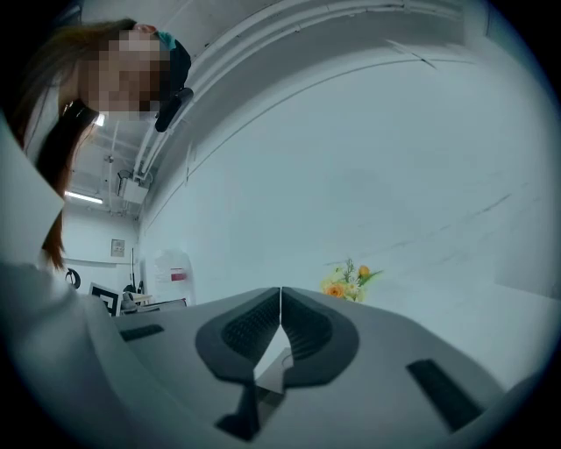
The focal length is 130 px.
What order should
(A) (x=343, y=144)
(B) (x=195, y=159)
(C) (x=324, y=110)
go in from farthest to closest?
(B) (x=195, y=159) > (C) (x=324, y=110) > (A) (x=343, y=144)

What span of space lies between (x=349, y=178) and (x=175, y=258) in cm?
124.9

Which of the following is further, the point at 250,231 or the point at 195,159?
the point at 195,159

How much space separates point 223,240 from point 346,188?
0.708m

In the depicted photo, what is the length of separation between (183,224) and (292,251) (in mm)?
1075

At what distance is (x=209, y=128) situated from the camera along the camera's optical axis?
1.240 metres

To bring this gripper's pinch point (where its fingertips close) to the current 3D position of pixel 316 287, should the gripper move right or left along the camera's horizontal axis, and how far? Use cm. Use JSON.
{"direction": "right", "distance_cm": 14.2}

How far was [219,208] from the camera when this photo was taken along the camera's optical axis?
2.706 ft

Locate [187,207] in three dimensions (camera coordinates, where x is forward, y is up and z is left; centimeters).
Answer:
(106.9, 14.2, 87.5)

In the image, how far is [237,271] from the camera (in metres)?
0.671

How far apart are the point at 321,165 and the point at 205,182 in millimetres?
906

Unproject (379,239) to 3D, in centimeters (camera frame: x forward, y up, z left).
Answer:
(41.0, -6.2, -34.9)

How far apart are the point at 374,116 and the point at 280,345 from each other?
1196 millimetres

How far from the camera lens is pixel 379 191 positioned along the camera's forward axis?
1.414ft

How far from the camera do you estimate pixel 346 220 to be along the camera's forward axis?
47.5cm

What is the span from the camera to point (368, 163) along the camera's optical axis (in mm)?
460

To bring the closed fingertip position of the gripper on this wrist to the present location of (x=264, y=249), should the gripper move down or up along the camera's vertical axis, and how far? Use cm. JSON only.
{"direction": "down", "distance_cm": 7.4}

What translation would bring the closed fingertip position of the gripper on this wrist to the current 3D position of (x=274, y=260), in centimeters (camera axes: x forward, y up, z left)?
(47.8, -11.6, 2.5)

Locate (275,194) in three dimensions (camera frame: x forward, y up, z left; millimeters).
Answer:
(638, 139, 30)

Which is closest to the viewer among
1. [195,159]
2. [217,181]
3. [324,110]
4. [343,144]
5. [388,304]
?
[388,304]

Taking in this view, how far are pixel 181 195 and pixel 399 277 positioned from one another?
1.745 metres

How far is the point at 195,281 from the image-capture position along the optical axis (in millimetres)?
849

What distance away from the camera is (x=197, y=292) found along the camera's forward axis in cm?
82.0

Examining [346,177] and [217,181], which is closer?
[346,177]

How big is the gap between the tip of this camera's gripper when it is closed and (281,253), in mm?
475

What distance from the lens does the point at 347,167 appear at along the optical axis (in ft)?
1.637

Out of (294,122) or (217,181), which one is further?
(217,181)
